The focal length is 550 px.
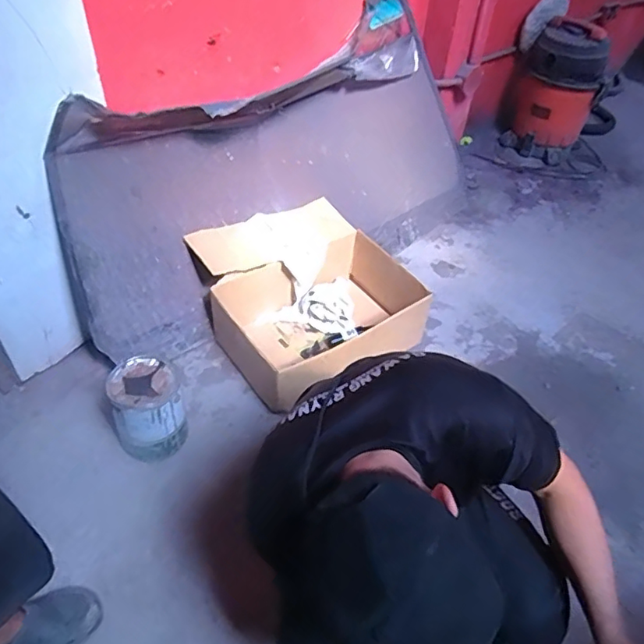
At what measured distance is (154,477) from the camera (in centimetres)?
130.7

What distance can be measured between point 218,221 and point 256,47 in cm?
45.7

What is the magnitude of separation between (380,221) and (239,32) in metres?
0.717

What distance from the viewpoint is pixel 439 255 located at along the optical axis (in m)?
1.909

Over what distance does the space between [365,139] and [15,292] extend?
107.1cm

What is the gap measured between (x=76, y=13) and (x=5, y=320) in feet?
2.222

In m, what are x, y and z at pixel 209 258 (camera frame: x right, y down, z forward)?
(-0.298, -0.168, 1.457)

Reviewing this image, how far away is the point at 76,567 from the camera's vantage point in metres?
1.139

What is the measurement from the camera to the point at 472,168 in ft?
7.180

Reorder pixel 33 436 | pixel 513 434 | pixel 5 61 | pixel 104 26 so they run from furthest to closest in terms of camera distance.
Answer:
pixel 33 436
pixel 104 26
pixel 5 61
pixel 513 434

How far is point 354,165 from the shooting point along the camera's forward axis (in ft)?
5.682

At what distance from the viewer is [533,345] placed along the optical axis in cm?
158.8

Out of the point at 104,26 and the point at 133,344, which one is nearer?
the point at 104,26

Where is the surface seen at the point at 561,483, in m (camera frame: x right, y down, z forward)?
(0.348, 0.234, 0.801)

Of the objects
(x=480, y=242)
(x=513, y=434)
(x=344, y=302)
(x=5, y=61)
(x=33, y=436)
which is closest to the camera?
(x=513, y=434)

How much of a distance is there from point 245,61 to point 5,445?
1106 mm

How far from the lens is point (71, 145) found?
119.3cm

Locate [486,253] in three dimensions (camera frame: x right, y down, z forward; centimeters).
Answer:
(56.6, -23.8, 190.2)

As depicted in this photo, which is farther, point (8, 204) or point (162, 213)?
point (162, 213)

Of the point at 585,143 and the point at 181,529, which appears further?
the point at 585,143

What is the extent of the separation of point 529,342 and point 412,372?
0.966 m

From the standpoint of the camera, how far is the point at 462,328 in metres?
1.653

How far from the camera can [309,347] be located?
1.606m
